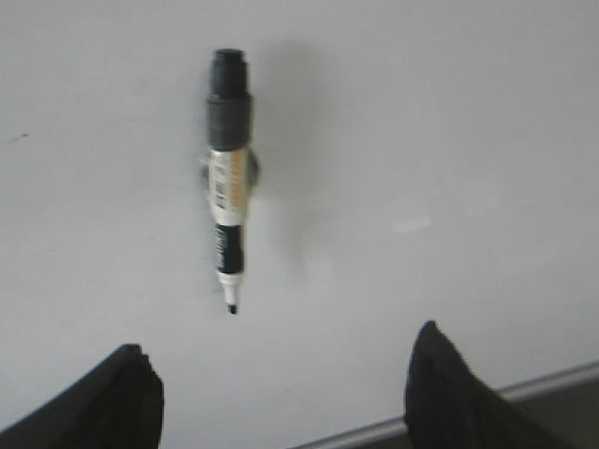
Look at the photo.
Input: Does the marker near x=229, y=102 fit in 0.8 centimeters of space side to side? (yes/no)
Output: No
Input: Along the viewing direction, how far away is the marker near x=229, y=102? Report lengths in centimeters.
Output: 24.8 centimeters
